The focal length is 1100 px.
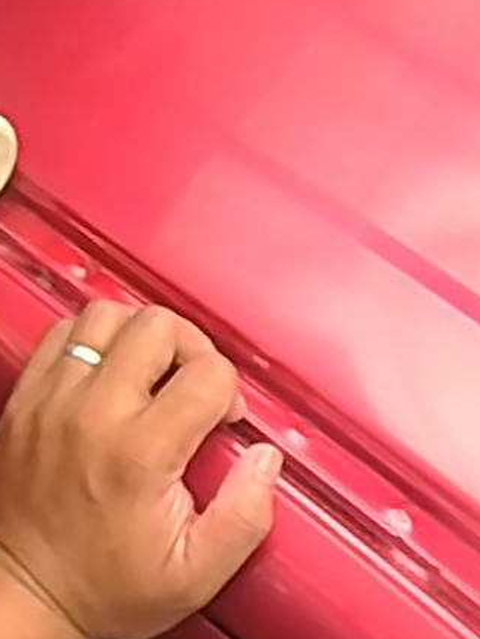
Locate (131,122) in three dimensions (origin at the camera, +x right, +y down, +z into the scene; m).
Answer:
(-0.054, -0.099, 0.544)

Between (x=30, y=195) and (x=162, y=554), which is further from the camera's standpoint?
(x=30, y=195)

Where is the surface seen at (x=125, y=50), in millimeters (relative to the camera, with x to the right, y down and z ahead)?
(-59, -140, 561)

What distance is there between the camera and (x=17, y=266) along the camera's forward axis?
1.755ft

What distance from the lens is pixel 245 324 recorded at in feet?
1.671

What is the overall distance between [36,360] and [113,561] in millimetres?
90

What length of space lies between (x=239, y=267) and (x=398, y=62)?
0.136 metres

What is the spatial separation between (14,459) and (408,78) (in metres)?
0.267

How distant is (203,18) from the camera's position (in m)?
0.566

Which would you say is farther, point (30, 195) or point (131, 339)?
point (30, 195)

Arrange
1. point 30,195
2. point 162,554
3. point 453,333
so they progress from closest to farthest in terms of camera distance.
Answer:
point 162,554 → point 453,333 → point 30,195

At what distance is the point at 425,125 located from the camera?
52.8 cm

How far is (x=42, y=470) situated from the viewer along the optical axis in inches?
17.23

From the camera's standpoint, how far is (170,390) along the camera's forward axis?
0.429 m

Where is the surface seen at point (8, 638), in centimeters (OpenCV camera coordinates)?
(-8.6, 11.8, 41.3)

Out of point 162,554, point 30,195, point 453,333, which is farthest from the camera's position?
point 30,195

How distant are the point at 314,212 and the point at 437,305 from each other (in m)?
0.072

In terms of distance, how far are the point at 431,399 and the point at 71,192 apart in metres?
0.201

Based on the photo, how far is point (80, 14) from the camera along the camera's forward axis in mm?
570

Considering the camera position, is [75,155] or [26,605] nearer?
[26,605]

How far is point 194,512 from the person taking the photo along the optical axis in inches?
17.08

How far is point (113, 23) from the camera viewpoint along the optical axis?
56.8 cm
